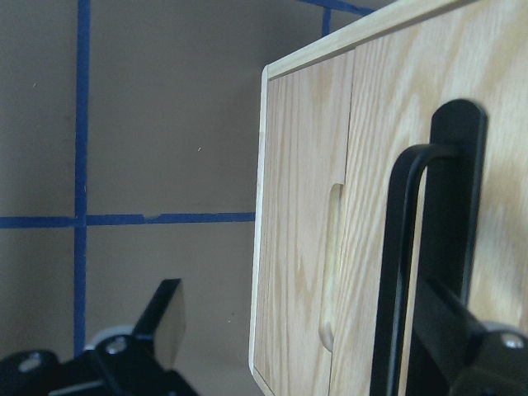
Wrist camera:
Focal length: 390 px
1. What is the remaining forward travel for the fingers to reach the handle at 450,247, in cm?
1.5 centimeters
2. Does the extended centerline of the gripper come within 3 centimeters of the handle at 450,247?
nope
